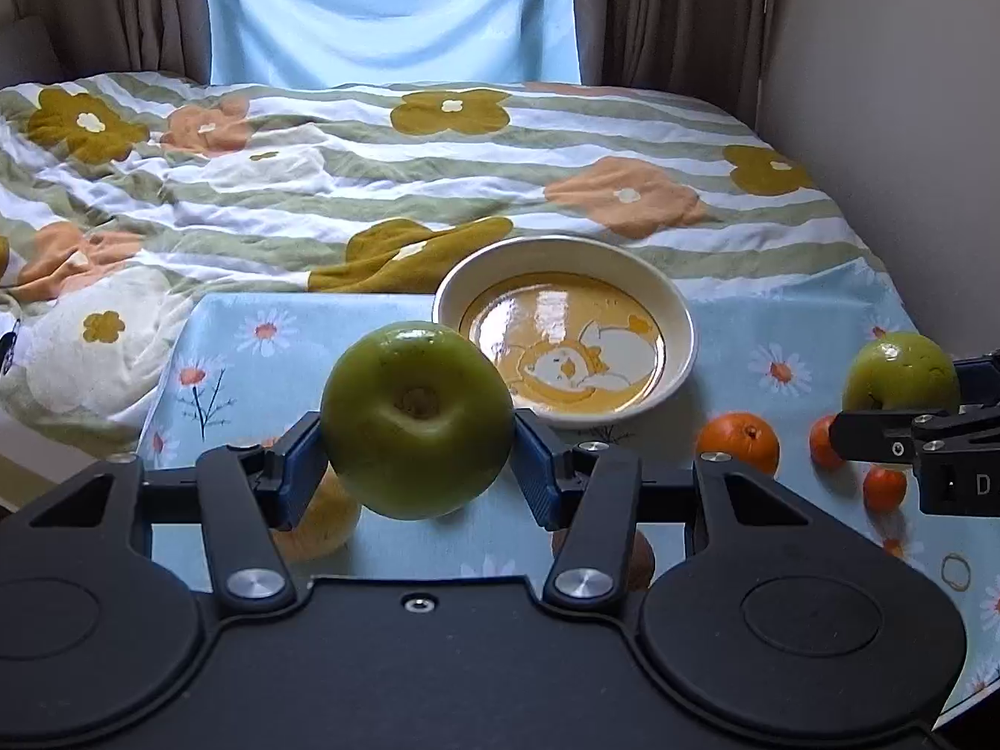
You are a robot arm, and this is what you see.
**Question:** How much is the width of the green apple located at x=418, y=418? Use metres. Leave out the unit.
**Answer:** 0.044

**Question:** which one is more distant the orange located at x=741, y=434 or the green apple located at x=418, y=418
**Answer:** orange

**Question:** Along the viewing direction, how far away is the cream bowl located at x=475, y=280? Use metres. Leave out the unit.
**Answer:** 0.454

